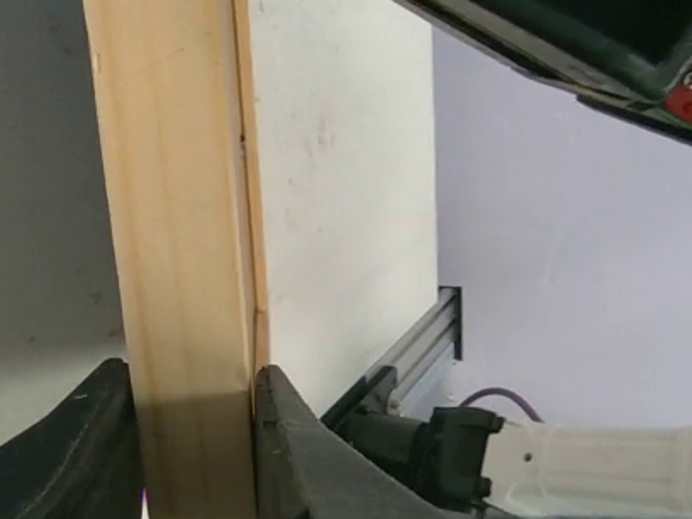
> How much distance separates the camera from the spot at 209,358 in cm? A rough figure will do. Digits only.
12
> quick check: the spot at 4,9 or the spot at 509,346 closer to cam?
spot at 4,9
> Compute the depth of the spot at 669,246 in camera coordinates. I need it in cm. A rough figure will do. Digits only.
79
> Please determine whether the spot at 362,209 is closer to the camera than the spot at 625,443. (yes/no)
No
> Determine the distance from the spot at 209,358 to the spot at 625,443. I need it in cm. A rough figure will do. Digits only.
42
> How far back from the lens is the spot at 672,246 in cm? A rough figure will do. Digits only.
78
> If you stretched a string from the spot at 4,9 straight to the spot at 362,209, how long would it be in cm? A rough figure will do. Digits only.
39
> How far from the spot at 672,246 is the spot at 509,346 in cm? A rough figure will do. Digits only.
20
